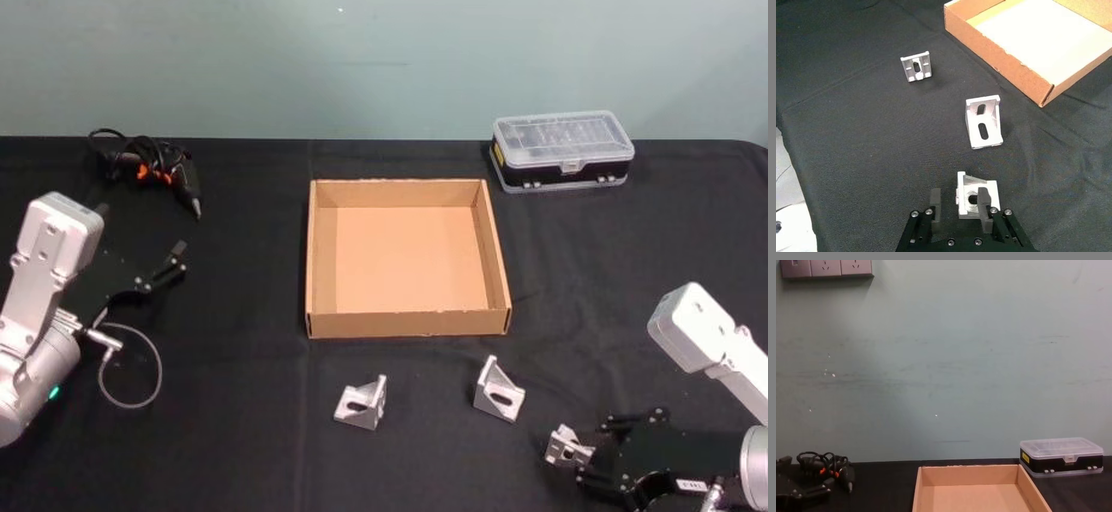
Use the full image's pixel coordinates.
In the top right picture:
camera to the surface at [1067, 63] distance pls
[1] 2.5 in
[2] 5.3 in
[3] 11.4 in
[4] 24.5 in
Answer: 3
camera to the box at pixel [996, 49] distance pls
[1] 7.0 in
[2] 10.3 in
Answer: 2
camera to the surface at [1011, 67] distance pls
[1] 17.0 in
[2] 10.2 in
Answer: 2
camera to the surface at [858, 159] distance pls
[1] 5.3 in
[2] 15.6 in
[3] 9.1 in
[4] 3.1 in
Answer: 3
camera to the surface at [883, 139] distance pls
[1] 14.0 in
[2] 9.6 in
[3] 20.6 in
[4] 30.3 in
Answer: 2
camera to the surface at [974, 128] distance pls
[1] 9.3 in
[2] 14.6 in
Answer: 1
How far is the box at pixel [996, 49] located from the surface at [1067, 63]?
[1] 8.6 in
[2] 4.4 in
Answer: 2
